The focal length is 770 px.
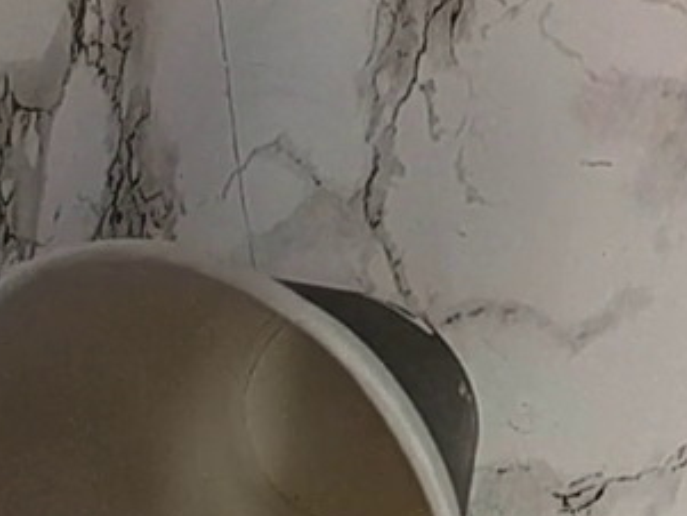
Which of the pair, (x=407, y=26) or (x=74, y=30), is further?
(x=74, y=30)

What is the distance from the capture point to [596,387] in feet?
0.596

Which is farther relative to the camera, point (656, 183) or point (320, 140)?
point (320, 140)

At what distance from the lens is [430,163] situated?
19.4cm

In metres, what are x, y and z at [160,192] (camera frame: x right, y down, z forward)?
(-0.052, -0.018, 0.216)

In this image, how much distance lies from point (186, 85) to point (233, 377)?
84mm

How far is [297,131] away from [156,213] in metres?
0.048

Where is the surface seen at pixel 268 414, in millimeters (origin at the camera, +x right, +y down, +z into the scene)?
(-20, 41, 200)

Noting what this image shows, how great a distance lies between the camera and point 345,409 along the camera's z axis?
19.5cm

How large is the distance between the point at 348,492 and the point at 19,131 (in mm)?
151

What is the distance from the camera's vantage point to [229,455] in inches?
7.40

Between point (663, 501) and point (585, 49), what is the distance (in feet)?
0.383

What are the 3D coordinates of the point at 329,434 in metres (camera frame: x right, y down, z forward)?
(-0.004, 0.045, 0.196)

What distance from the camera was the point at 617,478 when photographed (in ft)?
0.591

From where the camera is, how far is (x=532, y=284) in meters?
0.186

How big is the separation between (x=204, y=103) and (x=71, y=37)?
55 millimetres

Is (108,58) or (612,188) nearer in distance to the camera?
(612,188)

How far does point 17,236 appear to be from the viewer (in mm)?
233

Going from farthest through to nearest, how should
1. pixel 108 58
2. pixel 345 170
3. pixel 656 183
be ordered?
pixel 108 58 → pixel 345 170 → pixel 656 183

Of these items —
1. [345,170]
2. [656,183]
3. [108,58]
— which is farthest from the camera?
[108,58]

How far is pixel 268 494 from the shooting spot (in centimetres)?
19.6

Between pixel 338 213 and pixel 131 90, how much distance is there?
7.5cm

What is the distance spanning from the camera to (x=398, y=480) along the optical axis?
19.1 cm
